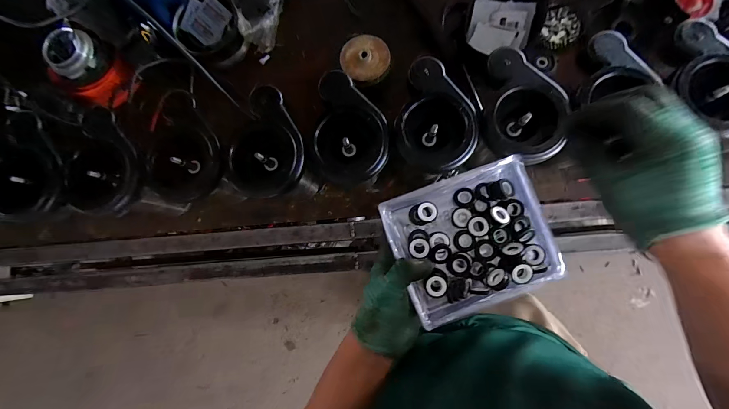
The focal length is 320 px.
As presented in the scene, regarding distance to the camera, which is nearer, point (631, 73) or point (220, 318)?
point (631, 73)

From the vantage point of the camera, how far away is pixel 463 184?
378 millimetres

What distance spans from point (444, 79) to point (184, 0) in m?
0.57

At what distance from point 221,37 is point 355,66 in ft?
0.97

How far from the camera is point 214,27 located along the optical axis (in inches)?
25.34

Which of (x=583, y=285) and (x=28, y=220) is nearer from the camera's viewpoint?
(x=28, y=220)

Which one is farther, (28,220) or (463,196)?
(28,220)

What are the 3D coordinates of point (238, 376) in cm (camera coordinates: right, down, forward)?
(-59.1, 80.7, 148.6)

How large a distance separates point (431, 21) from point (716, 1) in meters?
0.51

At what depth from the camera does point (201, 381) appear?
1464 mm

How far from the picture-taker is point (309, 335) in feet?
4.40

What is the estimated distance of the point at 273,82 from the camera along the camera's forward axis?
2.286 feet

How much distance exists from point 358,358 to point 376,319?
0.174 feet

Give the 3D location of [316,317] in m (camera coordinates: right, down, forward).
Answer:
(-0.203, 0.482, 1.350)

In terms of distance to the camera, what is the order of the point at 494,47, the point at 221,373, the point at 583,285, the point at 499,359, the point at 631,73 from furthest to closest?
the point at 221,373, the point at 583,285, the point at 494,47, the point at 631,73, the point at 499,359

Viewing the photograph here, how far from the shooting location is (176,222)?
2.185 ft

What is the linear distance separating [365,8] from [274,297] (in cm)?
120.2

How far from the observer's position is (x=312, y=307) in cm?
136.3

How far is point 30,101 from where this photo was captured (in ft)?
2.00

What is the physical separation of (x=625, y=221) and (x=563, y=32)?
0.54m

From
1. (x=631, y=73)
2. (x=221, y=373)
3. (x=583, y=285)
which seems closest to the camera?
(x=631, y=73)

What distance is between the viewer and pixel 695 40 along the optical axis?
0.43 m

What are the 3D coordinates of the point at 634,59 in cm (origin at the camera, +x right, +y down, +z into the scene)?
(37.8, -20.3, 44.3)
